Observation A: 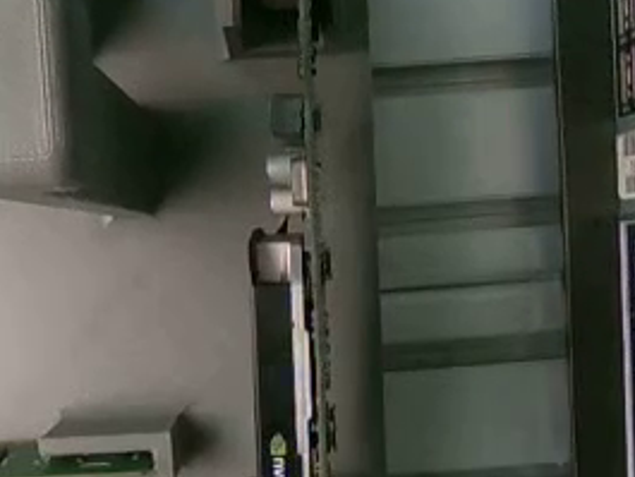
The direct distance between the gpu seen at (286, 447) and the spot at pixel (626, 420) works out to 11.7 cm.
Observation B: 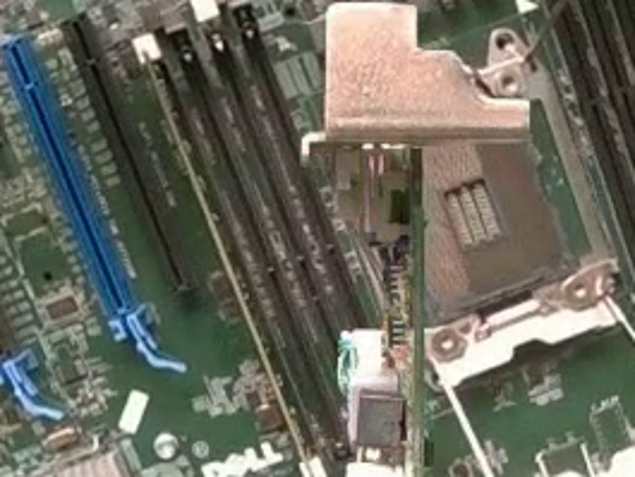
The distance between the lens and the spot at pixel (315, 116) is 30.5 cm.
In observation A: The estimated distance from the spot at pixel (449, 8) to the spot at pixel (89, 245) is 12.2 cm.
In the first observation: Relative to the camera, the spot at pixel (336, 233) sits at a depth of 27.1 cm.
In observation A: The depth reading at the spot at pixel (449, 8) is 27.6 cm.
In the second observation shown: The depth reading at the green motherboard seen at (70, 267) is 30.3 cm.
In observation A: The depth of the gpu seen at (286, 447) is 19.6 cm.
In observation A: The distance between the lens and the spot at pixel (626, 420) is 26.4 cm.
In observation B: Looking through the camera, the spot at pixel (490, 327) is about 30.3 cm away.
